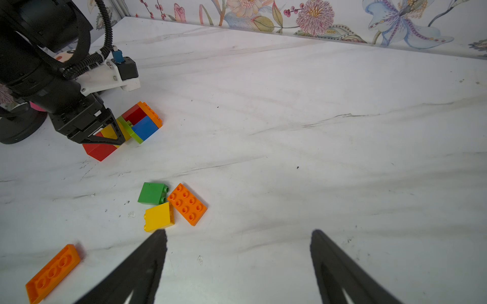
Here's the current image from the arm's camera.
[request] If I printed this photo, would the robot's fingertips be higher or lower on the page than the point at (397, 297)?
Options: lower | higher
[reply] higher
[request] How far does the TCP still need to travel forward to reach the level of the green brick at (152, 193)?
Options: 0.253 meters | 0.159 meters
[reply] 0.159 meters
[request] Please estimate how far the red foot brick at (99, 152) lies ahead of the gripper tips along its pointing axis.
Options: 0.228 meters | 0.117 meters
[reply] 0.228 meters
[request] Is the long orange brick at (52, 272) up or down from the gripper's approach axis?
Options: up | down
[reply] down
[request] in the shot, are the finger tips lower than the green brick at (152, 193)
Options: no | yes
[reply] yes
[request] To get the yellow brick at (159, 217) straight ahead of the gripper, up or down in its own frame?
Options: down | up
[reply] down
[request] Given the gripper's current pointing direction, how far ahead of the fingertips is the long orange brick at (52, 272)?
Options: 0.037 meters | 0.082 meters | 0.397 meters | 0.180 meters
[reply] 0.082 meters
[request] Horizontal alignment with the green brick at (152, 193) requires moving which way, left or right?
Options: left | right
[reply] left
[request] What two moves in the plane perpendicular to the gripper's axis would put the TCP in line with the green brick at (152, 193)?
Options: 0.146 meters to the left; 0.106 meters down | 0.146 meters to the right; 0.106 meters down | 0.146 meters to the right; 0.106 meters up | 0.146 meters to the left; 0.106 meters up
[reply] 0.146 meters to the left; 0.106 meters down
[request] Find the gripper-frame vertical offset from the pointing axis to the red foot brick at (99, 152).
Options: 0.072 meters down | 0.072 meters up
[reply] 0.072 meters down
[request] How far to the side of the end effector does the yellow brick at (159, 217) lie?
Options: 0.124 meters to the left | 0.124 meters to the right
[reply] 0.124 meters to the left
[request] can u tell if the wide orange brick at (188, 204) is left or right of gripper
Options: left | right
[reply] left
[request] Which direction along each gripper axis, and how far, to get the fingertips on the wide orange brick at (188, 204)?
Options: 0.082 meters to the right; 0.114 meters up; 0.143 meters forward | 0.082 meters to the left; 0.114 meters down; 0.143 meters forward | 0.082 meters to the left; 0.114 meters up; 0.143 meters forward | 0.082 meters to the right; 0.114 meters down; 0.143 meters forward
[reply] 0.082 meters to the left; 0.114 meters down; 0.143 meters forward
